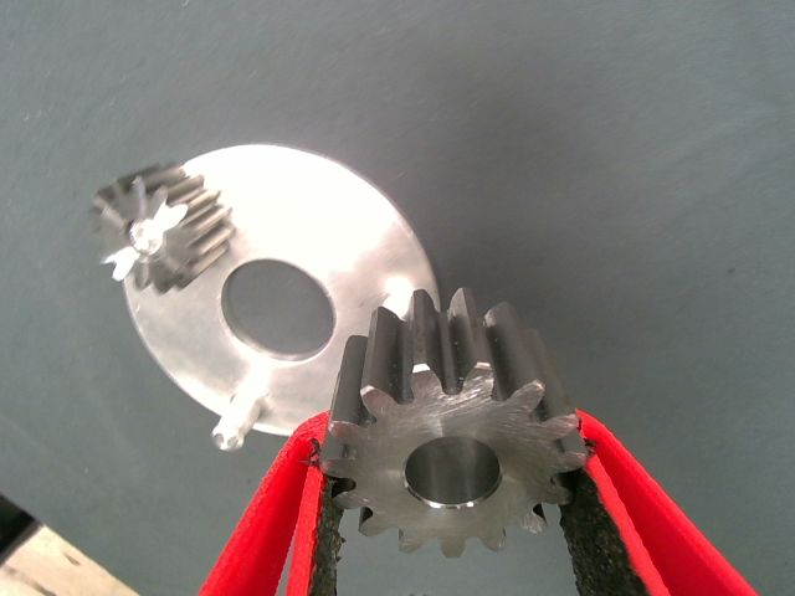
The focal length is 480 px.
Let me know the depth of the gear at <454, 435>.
I'd say 7.2 centimetres.
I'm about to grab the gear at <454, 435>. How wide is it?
That'd be about 3.8 centimetres.
